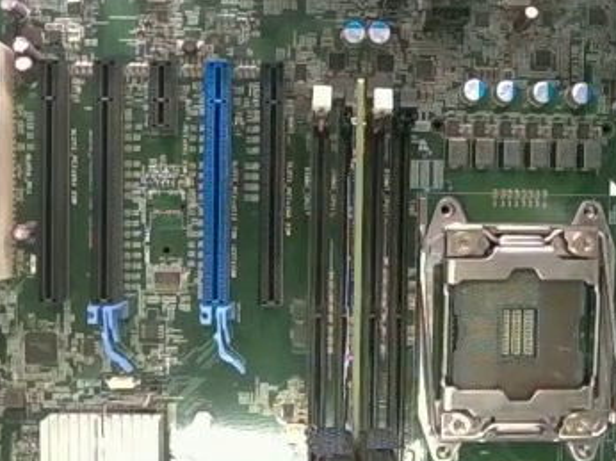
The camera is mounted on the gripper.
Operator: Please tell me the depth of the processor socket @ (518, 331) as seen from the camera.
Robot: 10.6 inches.
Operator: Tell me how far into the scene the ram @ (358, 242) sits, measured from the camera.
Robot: Somewhere near 10.4 inches.
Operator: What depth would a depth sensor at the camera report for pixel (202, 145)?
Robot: Close to 10.6 inches.
